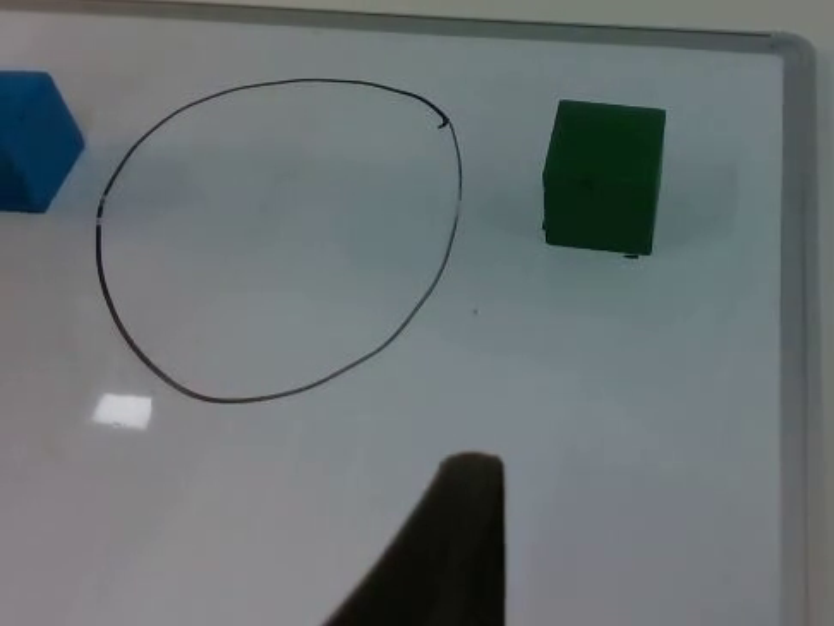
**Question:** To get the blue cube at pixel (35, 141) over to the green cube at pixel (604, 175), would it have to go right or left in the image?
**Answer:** right

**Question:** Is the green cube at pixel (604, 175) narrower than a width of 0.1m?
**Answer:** yes

